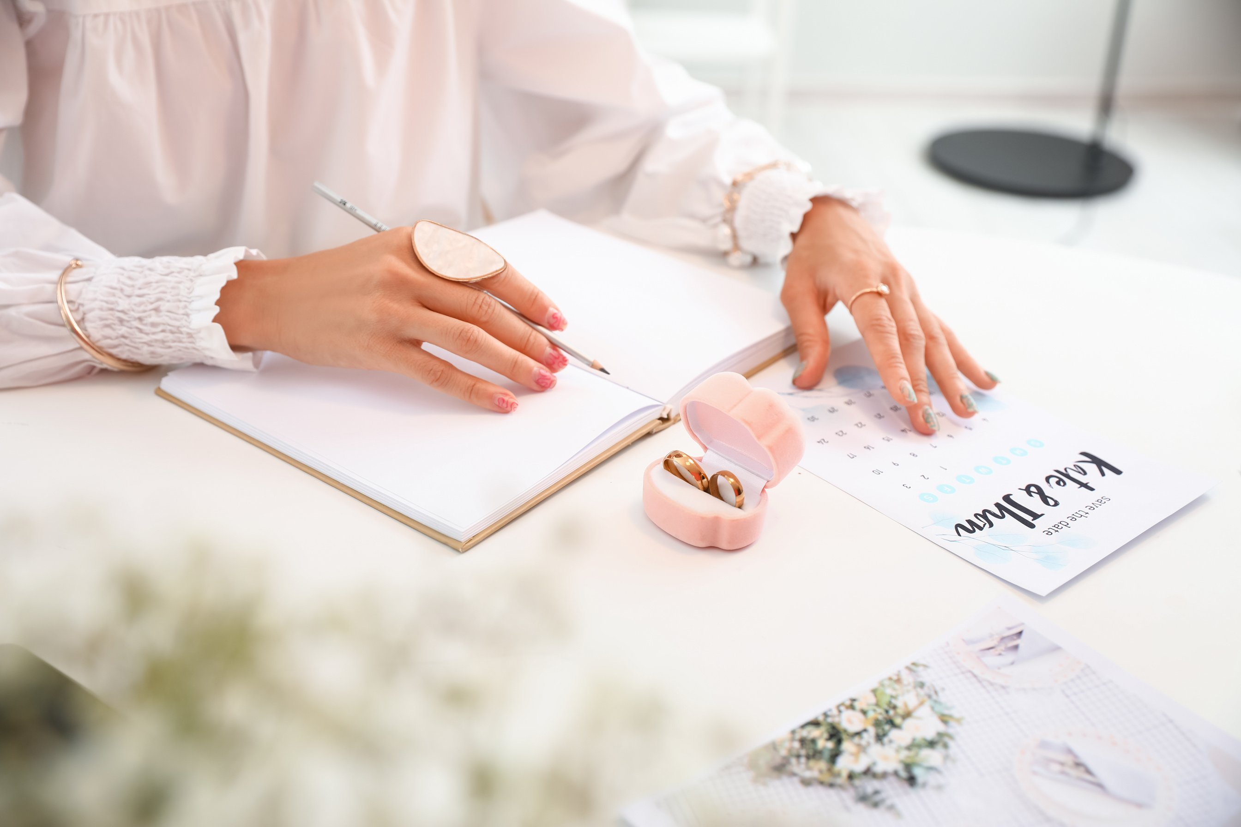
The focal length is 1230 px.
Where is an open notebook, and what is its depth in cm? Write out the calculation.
Position in the image: (545, 430)
Endpoints: (163, 396), (778, 306)
Size in the image = √((778 − 163)² + (396 − 306)²) = 622 px
Real size ≈ 30.6 cm
Depth = focal length × real size / size in the image = 1230 × 30.6 / 622 = 60.5 cm
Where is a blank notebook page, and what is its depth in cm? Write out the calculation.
Position in the image: (412, 430)
Endpoints: (163, 386), (650, 419)
Size in the image = √((650 − 163)² + (419 − 386)²) = 488 px
Real size ≈ 23.2 cm
Depth = focal length × real size / size in the image = 1230 × 23.2 / 488 = 58.5 cm
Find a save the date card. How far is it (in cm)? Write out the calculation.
Position in the image: (982, 475)
Endpoints: (755, 382), (1149, 527)
Size in the image = √((1149 − 755)² + (527 − 382)²) = 420 px
Real size ≈ 20.1 cm
Depth = focal length × real size / size in the image = 1230 × 20.1 / 420 = 58.9 cm
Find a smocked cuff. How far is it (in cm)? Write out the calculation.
Position in the image: (163, 308)
Endpoints: (80, 304), (219, 311)
Size in the image = √((219 − 80)² + (311 − 304)²) = 139 px
Real size ≈ 7.0 cm
Depth = focal length × real size / size in the image = 1230 × 7.0 / 139 = 61.9 cm
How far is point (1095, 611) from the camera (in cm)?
51.3
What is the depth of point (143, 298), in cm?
61.4
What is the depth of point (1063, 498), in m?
0.576
